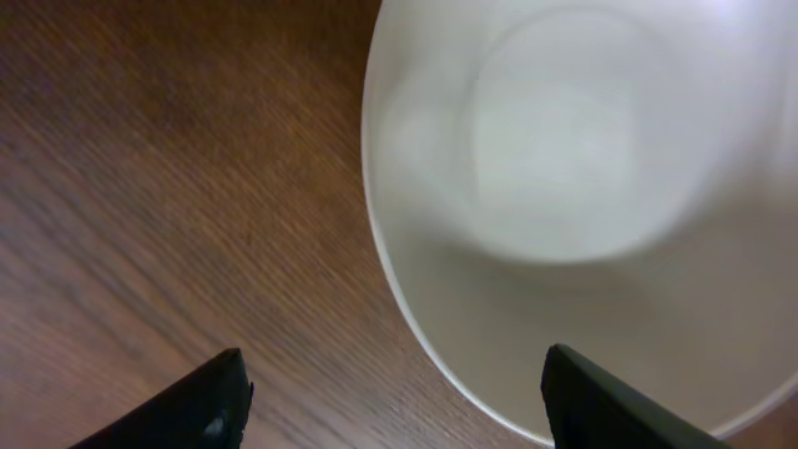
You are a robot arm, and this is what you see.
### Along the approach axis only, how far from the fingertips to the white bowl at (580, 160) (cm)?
9.6

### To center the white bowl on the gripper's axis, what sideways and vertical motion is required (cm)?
7.7 right, 2.2 up

